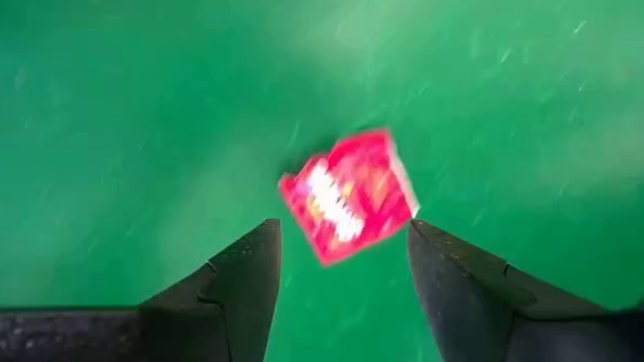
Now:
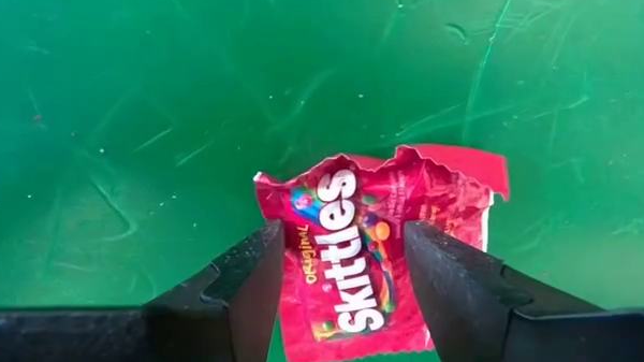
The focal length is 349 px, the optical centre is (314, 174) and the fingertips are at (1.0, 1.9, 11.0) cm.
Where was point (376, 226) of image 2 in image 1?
[345, 185]
